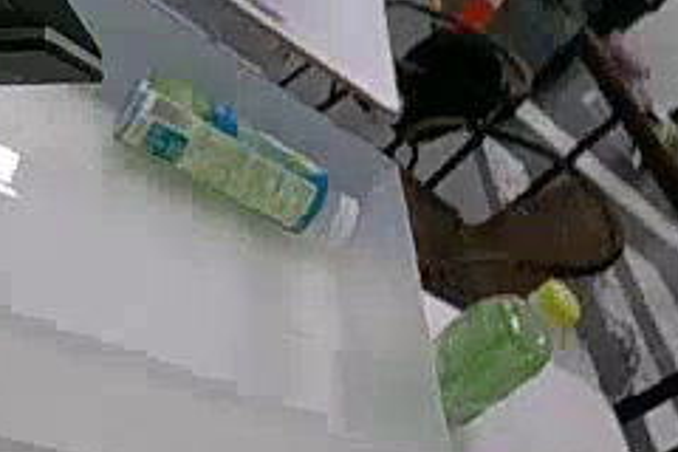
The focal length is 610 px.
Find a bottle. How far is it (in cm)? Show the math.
Location: (235, 168)
Edges: (128, 97), (326, 206)
Span in pixels = sqrt((326 - 128)**2 + (206 - 97)**2) = 226 px
Actual span ~ 15.0 cm
Distance from the camera = focal length * actual span / span in pixels = 610 * 15.0 / 226 = 40.5 cm
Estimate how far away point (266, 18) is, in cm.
97.0
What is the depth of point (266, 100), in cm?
44.1
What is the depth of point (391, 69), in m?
1.211
